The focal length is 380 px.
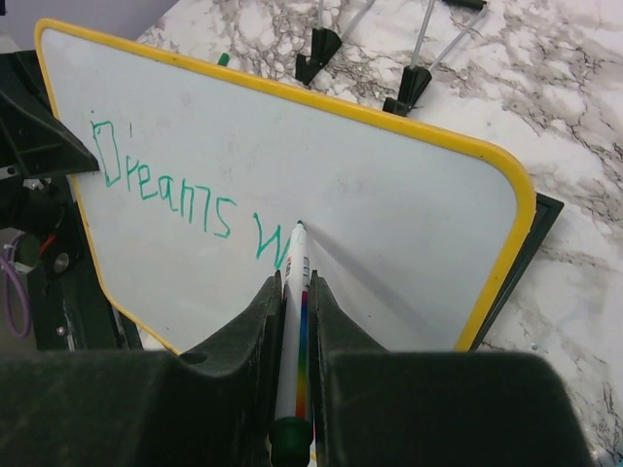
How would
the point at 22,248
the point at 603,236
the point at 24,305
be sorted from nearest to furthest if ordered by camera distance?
the point at 603,236, the point at 24,305, the point at 22,248

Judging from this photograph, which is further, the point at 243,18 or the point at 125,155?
the point at 243,18

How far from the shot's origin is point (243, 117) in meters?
0.199

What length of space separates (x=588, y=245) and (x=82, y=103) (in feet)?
1.346

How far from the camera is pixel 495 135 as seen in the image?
1.205 feet

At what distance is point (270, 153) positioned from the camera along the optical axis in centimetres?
19.8

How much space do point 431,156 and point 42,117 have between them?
0.315 metres

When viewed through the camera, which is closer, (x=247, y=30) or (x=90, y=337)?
(x=90, y=337)

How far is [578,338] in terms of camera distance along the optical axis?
289 millimetres

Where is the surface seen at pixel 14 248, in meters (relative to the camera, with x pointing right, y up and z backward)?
(-0.491, -0.021, -0.618)

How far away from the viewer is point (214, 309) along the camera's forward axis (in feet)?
0.967

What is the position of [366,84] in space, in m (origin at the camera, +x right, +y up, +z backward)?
(0.062, 0.179, -0.449)

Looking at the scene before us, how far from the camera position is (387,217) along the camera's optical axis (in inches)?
6.86

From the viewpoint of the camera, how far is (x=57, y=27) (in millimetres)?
259

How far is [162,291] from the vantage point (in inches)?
13.15

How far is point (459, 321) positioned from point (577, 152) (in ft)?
0.838

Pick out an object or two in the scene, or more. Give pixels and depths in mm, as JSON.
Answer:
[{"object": "marker", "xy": [297, 251], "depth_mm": 169}]

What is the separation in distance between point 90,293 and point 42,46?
340 mm
